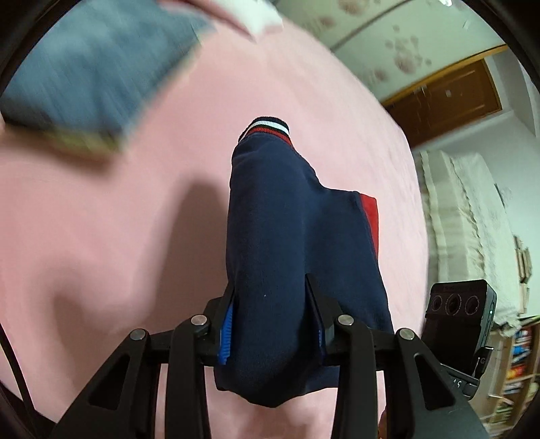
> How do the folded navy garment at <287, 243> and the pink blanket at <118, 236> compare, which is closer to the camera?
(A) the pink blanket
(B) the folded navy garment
B
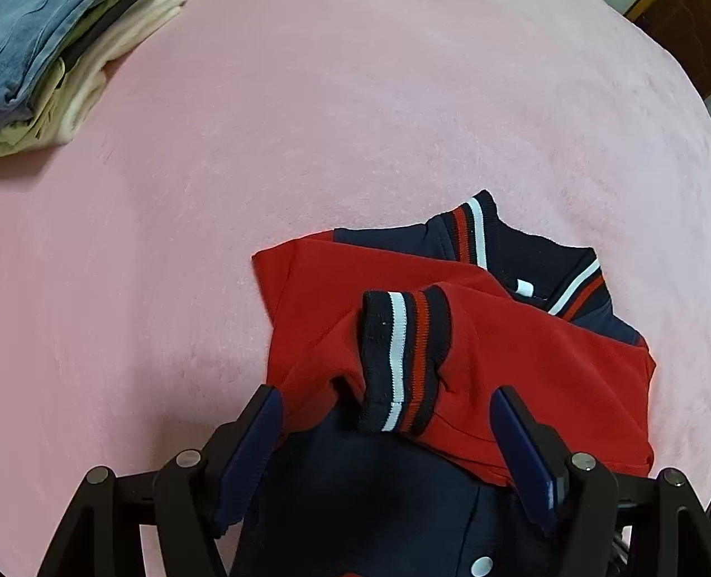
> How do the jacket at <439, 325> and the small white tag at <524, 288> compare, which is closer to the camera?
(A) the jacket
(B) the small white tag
A
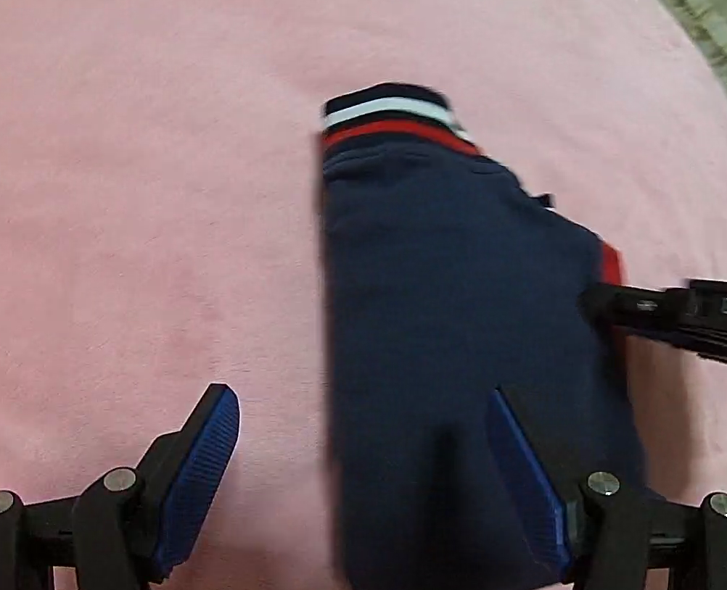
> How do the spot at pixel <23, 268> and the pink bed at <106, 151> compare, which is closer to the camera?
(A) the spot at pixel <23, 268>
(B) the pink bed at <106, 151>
A
